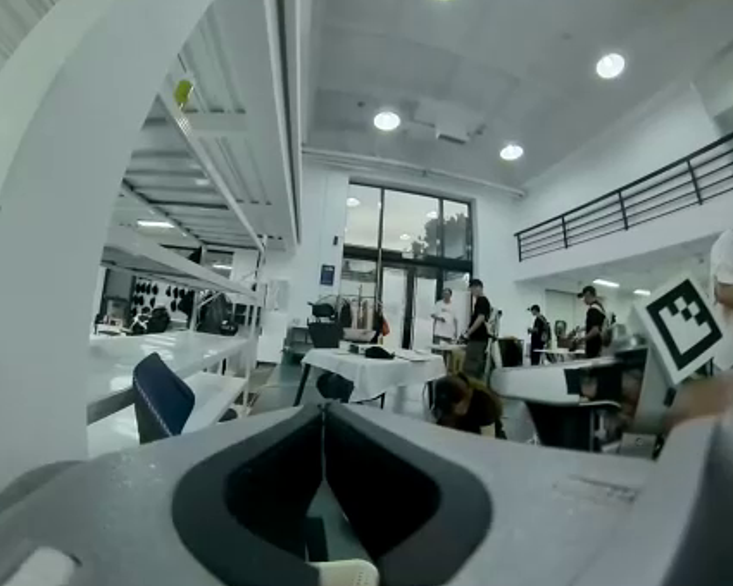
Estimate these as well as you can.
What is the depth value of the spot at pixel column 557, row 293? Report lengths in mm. 6543 millimetres
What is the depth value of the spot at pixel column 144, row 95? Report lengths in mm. 299 millimetres
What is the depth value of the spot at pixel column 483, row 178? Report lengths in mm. 6694 millimetres
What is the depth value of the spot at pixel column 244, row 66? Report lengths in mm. 1075 millimetres
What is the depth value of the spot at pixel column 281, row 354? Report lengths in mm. 4782 millimetres
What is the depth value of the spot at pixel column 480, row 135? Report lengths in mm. 5281 millimetres
